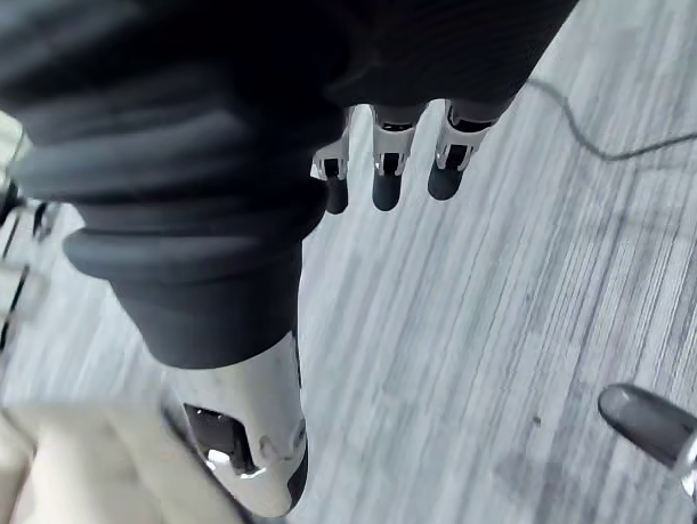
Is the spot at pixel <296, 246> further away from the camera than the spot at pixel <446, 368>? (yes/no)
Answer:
no
